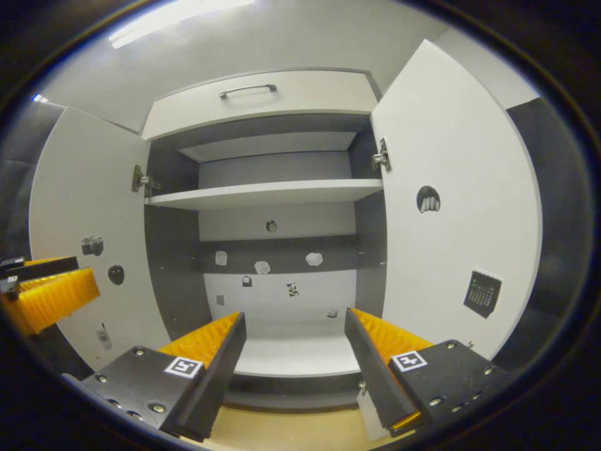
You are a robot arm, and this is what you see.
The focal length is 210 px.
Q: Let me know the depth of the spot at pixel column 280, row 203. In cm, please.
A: 55.1 cm
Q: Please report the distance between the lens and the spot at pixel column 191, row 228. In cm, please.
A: 53.9 cm
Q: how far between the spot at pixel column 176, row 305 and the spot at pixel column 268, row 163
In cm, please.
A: 52.8 cm
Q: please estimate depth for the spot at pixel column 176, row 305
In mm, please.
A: 413 mm
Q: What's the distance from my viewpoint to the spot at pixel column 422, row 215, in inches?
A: 9.3 in
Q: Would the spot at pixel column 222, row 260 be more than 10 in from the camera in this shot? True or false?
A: true
